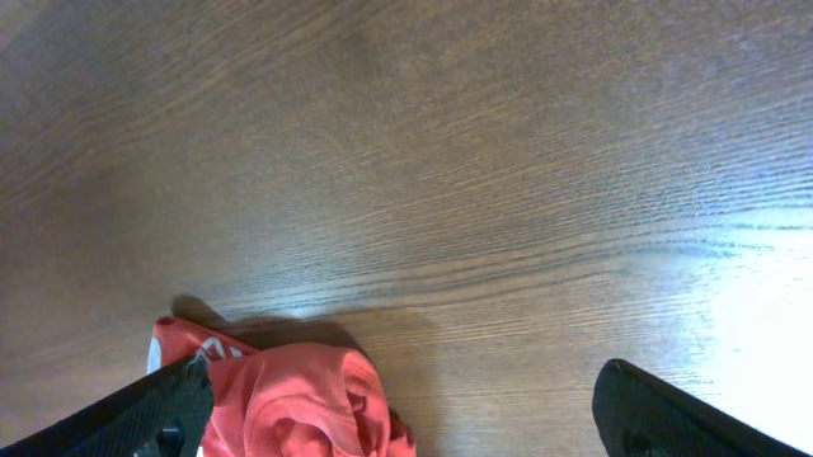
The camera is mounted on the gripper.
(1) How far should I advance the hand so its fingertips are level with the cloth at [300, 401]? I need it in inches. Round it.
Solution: Around 5 inches.
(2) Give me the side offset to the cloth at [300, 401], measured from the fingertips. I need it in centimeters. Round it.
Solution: 7 centimeters to the left.
